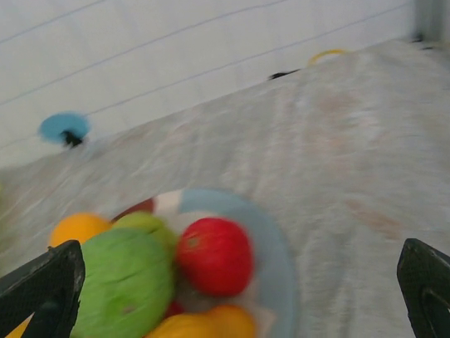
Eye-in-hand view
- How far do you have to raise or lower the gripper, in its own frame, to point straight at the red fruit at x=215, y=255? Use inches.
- 4.4 inches down.
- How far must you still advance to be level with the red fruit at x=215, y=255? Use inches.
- About 4.3 inches.
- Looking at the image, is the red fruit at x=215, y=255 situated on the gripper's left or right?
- Left.
